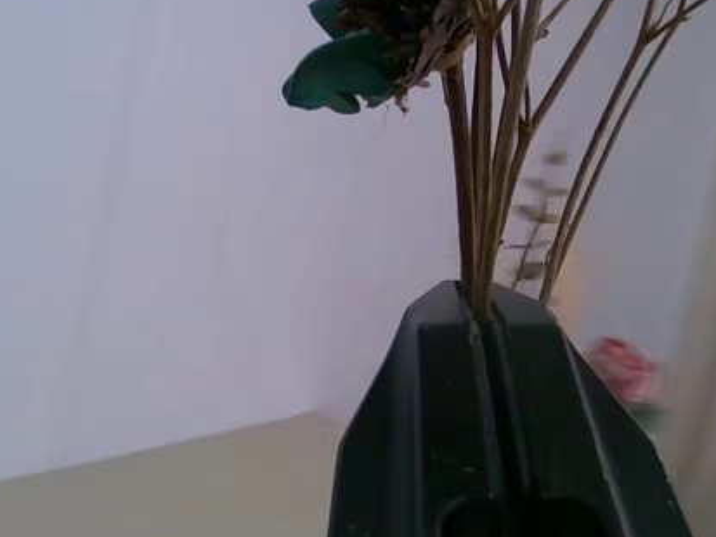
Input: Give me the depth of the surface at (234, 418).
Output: About 0.787 metres.
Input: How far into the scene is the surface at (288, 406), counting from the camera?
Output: About 0.835 metres.
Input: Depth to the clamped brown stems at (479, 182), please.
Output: About 0.089 metres.
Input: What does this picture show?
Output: A dark gripper is holding a bunch of dry brown stems in front of a plain pale wall.
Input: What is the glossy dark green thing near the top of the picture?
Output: A leaf, possibly artificial
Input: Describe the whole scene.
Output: A black gripper reaches up from the bottom of the view with thin brown stems between its jaws, and a dark green leaf and some dried plant matter show at the top. Behind it are a pale wall and a plain beige surface. On the right, the background is blurry, with a pinkish-red flower-like shape and a sprig with small leaves.
